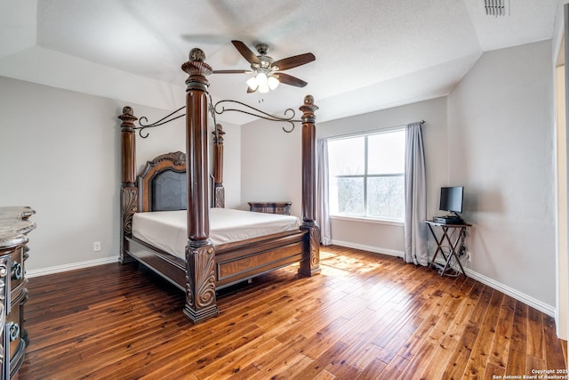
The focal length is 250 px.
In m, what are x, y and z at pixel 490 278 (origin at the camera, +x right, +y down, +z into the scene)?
(2.42, 1.03, 2.95)

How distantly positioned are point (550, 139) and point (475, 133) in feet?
3.03

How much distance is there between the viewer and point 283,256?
3037mm

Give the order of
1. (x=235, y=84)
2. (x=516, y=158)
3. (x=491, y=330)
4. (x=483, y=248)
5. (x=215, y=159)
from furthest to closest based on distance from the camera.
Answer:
1. (x=215, y=159)
2. (x=235, y=84)
3. (x=483, y=248)
4. (x=516, y=158)
5. (x=491, y=330)

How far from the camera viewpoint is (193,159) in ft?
7.29

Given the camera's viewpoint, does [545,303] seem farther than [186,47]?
No

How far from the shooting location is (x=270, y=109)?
5227 millimetres

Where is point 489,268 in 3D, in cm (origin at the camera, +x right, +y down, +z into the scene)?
(243, 93, 297)

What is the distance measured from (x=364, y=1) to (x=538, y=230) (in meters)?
2.69

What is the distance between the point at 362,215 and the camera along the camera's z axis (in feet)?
15.3

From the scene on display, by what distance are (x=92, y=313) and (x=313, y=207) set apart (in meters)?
2.58

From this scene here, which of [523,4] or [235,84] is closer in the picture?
[523,4]

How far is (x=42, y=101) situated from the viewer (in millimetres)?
3316

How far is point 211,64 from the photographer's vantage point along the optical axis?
10.9 feet

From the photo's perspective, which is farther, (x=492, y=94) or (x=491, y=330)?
(x=492, y=94)

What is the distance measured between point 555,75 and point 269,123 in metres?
4.32

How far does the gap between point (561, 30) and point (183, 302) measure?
390 cm

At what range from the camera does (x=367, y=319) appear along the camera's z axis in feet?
7.39

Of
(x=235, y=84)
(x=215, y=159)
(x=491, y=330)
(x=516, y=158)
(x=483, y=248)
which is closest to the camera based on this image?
(x=491, y=330)

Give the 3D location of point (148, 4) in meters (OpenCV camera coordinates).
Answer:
(-1.20, -1.63, 2.22)

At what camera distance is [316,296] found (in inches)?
106

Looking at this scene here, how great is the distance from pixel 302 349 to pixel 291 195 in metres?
3.64

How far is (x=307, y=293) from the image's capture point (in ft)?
9.14
